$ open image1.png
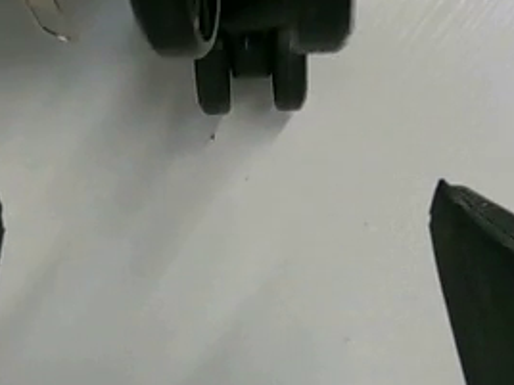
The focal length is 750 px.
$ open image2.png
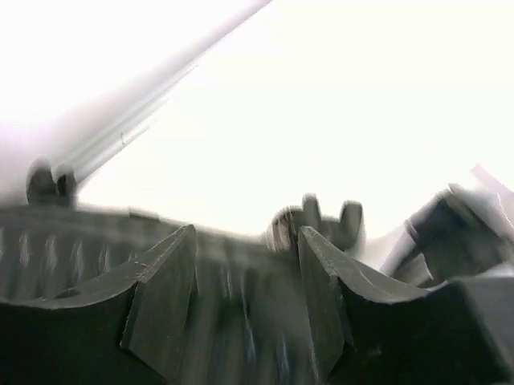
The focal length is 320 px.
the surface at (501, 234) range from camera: 20.8 cm
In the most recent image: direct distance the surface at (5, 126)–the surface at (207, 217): 25.2 cm
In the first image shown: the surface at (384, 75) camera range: 33.8 cm
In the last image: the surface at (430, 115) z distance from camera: 39.8 cm
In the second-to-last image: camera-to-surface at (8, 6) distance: 33.2 cm
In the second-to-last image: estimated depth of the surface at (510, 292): 10.9 cm
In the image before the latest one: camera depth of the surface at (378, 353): 36.0 cm
